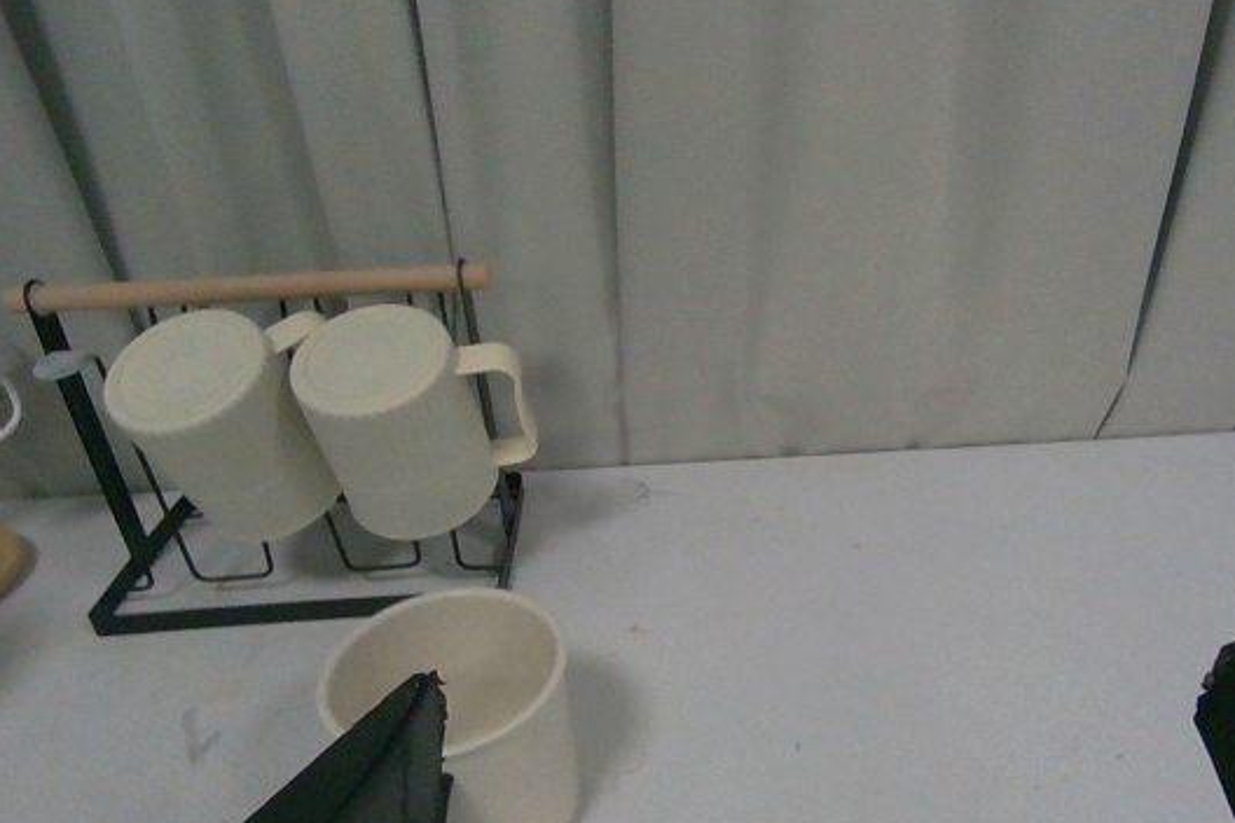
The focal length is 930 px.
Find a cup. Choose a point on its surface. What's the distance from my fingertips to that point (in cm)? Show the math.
Where the fingertips would meet: pixel (783, 678), depth ≈ 10.0 cm
Cup: pixel (492, 644), depth ≈ 40.1 cm
Forward = object depth − fingertip depth = 40.1 − 10.0 = 30.1 cm
Right of the fingertips ≈ -10.2 cm
Down from the fingertips ≈ 5.3 cm
Total distance = √(forward² + right² + down²) = √(30.1² + (-10.2)² + 5.3²) = 32.2 cm
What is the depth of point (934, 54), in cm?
49.8
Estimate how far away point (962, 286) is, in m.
0.580
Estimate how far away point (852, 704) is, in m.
0.455
